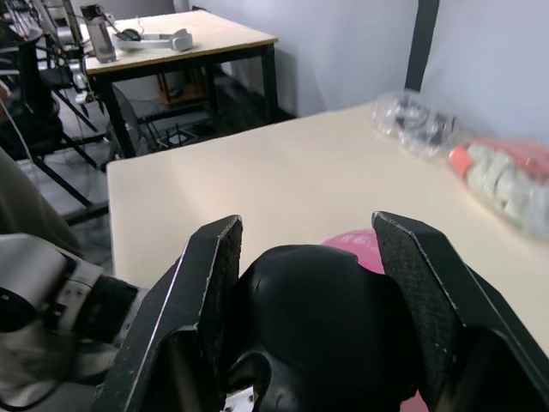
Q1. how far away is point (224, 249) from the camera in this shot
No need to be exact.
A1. 8 cm

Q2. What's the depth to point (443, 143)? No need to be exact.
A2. 71 cm

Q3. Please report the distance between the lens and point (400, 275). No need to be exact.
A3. 8 cm

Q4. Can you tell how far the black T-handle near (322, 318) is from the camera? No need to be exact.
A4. 7 cm

